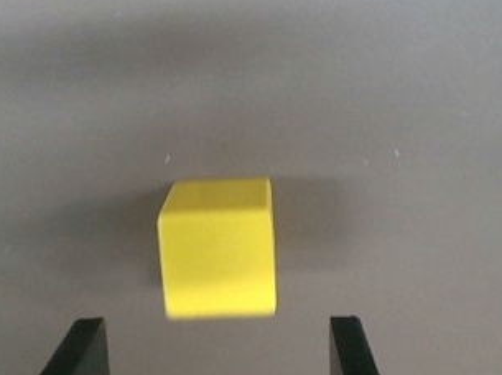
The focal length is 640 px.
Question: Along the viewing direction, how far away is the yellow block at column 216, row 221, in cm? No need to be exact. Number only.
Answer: 27

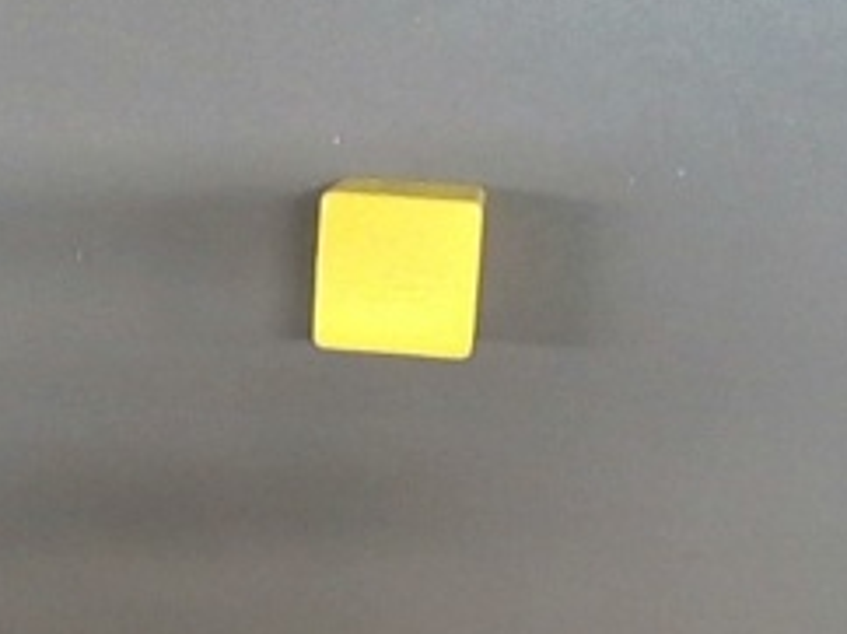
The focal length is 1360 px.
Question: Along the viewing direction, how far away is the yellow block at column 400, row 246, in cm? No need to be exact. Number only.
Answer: 42

